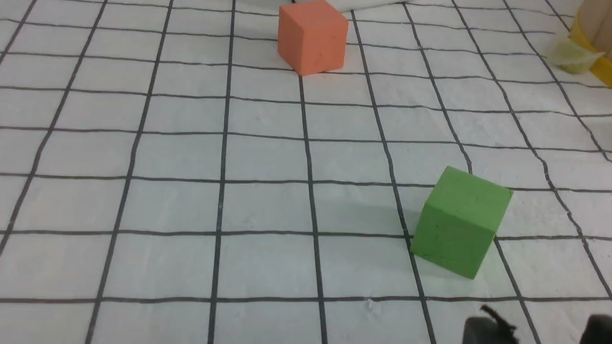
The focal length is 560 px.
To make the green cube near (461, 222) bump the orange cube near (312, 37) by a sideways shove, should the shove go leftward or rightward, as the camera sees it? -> leftward
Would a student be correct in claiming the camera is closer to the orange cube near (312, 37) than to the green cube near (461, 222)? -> no
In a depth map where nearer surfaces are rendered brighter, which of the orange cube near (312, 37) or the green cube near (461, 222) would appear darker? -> the orange cube
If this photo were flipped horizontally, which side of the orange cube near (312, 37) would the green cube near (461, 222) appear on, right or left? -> left
